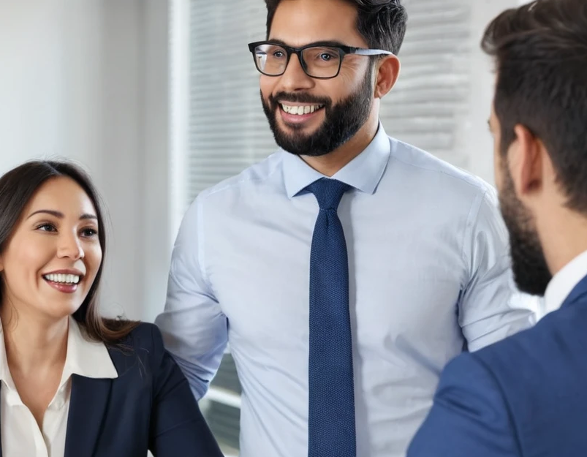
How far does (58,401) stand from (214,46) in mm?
3776

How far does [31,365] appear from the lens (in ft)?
6.74

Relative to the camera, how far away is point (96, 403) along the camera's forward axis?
1972 millimetres

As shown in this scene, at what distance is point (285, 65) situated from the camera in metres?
1.96

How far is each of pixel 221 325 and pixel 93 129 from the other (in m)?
4.12

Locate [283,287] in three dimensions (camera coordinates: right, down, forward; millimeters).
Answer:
(-21, 121, 2004)

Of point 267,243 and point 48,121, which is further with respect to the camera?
point 48,121

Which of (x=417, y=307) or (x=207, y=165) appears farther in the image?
(x=207, y=165)

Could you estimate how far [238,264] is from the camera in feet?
6.71

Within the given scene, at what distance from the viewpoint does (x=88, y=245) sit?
2116mm

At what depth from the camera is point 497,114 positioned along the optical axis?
1125 millimetres

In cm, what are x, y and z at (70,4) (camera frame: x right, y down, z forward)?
(-135, -136, 595)

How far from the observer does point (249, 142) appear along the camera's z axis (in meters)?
5.20

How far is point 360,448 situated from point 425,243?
0.42 m

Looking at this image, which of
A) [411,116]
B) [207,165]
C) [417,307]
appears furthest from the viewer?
[207,165]

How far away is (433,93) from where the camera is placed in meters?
3.68

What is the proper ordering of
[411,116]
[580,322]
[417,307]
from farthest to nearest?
[411,116]
[417,307]
[580,322]

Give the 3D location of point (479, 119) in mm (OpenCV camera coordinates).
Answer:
(653, -381, 3434)

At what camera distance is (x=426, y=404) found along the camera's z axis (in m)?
1.92

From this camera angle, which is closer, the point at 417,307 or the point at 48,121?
the point at 417,307

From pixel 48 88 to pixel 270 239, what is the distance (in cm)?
419

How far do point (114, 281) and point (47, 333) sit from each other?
3985 millimetres

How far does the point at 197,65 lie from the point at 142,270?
4.38 feet
